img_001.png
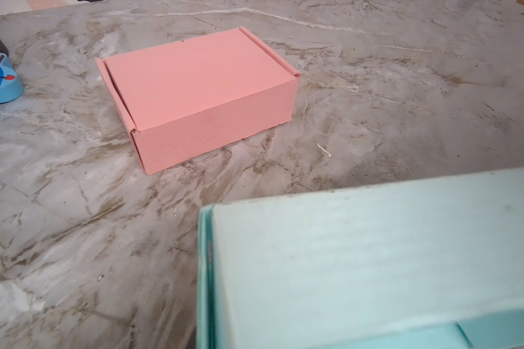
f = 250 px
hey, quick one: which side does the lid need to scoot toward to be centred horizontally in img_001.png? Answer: Right.
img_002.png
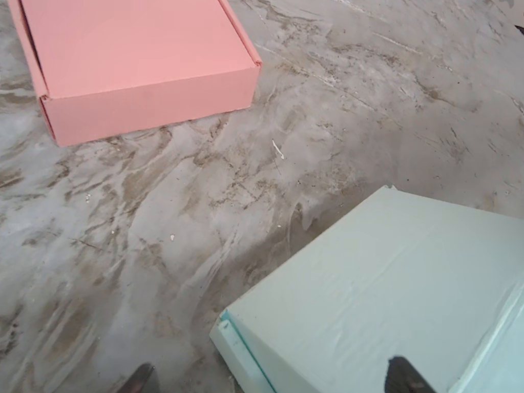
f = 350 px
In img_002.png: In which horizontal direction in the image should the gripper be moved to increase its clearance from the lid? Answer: Left.
